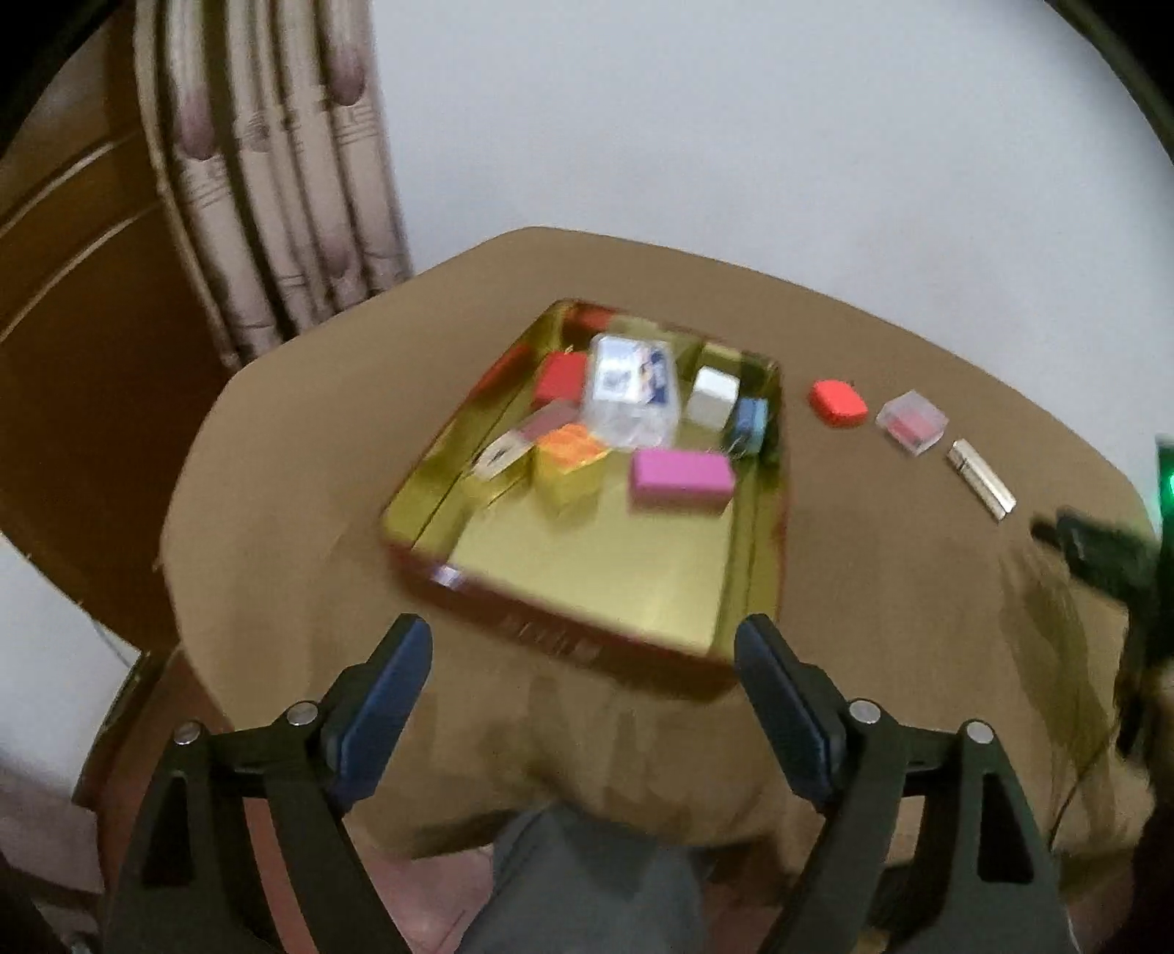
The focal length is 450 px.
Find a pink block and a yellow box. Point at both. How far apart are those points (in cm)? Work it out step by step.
Pink block: at (687, 478), depth ≈ 27.4 cm
Yellow box: at (569, 459), depth ≈ 25.6 cm
Difference across the image ≈ 7.3 cm
Depth difference = 27.4 - 25.6 = 1.8 cm
Distance = √(difference across the image² + depth difference²) = √(7.3² + 1.8²) = 7.5 cm
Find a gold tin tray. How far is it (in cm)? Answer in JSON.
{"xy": [642, 597], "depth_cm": 23.4}
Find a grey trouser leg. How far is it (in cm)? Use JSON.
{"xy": [646, 879], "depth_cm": 16.5}
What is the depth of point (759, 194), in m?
0.49
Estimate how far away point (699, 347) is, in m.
0.33
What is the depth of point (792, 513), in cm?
27.4
